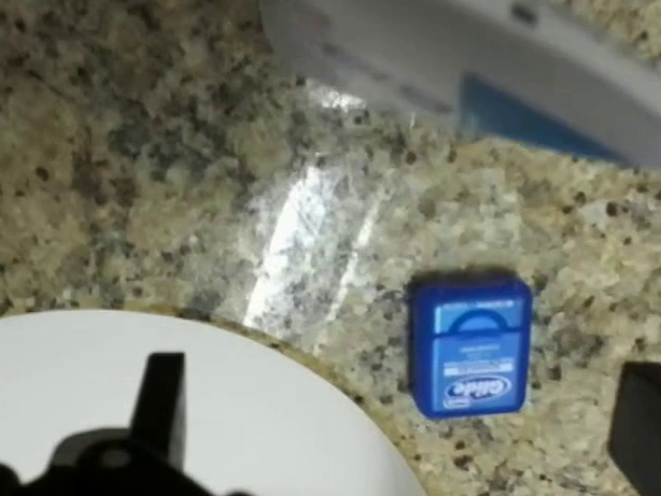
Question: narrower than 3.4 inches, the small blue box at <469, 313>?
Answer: yes

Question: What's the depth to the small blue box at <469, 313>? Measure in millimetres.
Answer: 275

